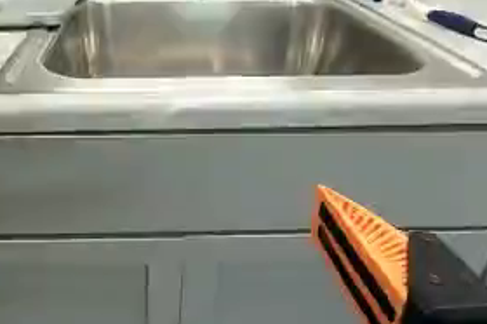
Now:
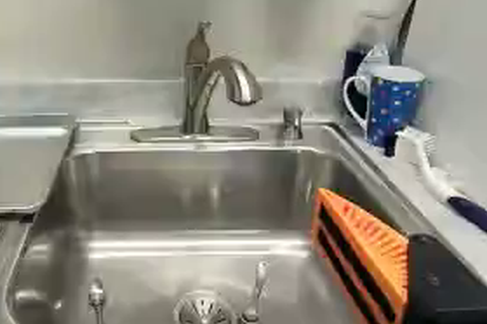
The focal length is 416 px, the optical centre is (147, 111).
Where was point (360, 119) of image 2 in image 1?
out of view
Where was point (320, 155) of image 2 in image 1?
[316, 5]
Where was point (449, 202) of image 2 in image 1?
[429, 18]
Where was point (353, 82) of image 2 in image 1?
out of view
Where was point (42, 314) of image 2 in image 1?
hidden
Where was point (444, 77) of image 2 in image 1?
out of view
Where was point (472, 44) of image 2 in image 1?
out of view
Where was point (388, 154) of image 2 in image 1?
out of view
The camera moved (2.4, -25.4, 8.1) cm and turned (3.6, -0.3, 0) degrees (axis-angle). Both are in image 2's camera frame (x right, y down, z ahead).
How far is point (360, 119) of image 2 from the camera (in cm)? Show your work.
In image 1: out of view, so can't triangulate
Estimated depth: about 82.6 cm
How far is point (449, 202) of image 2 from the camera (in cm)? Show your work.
In image 1: (429, 18)
Lens distortion: small
Without the rotation = (429, 18) rotated by (-3.6, 0.3, 0) degrees = (429, 45)
Disparity in y = 45 - 202 = -157 px
Pixels from centre = 45 - 111 = -66 px
Depth = (focal length * move down - pixels from centre * move ahead) / disparity = (416 * (-25.4) - (-66) * 8.1) / (-157) = (-10566.4 - (-534.6)) / (-157) = -10031.8 / (-157) = 63.9 cm
